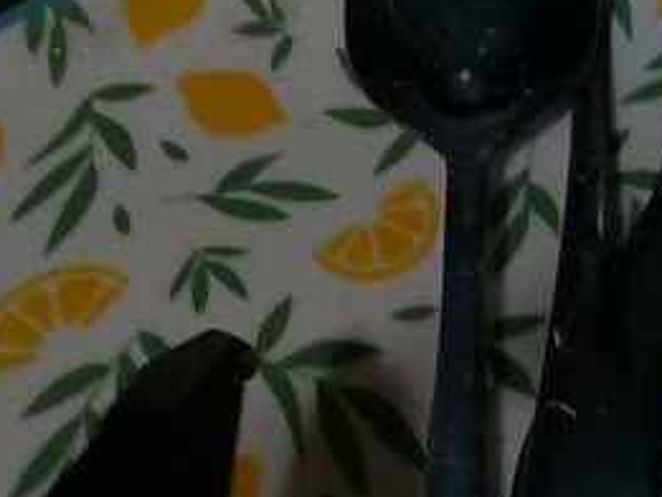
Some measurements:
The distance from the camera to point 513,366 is 14 cm.
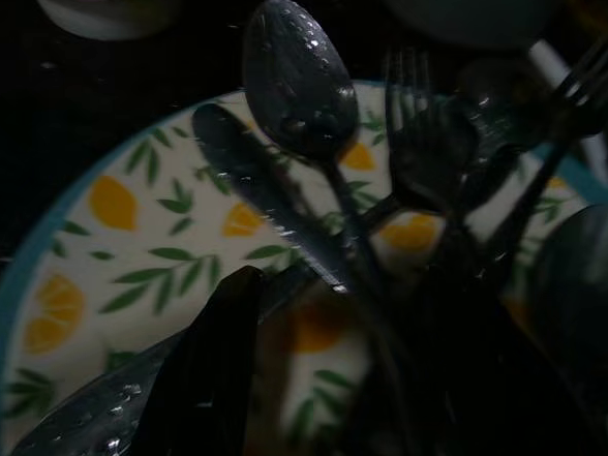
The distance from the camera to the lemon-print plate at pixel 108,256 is 12 cm.
